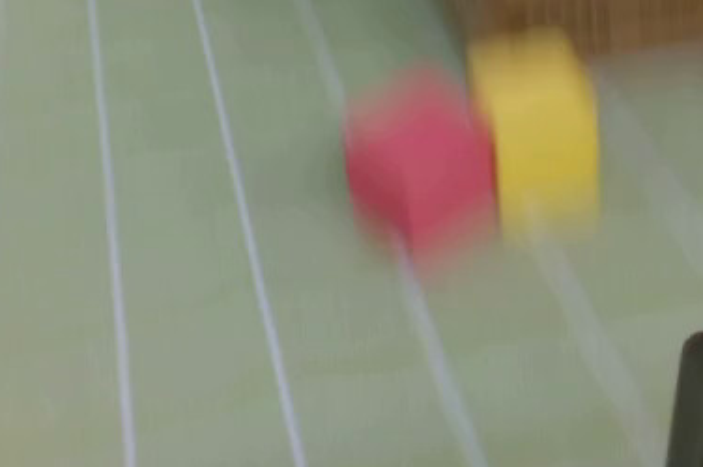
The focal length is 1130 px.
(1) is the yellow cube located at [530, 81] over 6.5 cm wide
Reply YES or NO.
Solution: NO
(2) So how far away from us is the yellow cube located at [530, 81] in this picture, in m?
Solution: 0.404 m
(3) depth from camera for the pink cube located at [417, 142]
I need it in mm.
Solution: 383 mm
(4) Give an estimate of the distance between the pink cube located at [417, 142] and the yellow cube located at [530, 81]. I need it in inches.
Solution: 2.0 in
